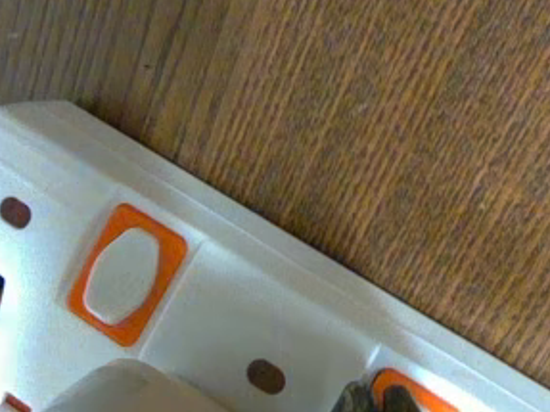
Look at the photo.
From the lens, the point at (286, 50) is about 5 inches away.
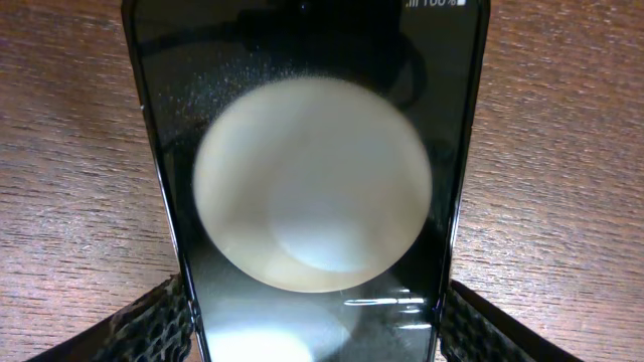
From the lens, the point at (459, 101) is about 3 inches away.
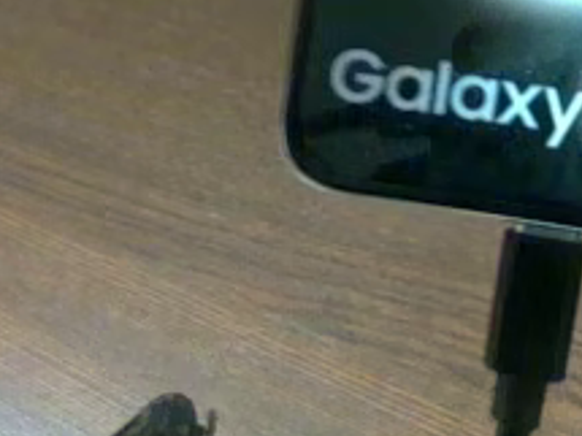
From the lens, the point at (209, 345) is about 16 inches away.
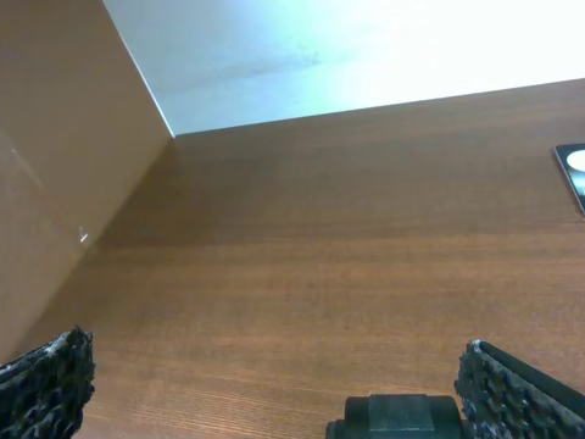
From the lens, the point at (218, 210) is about 28 inches away.
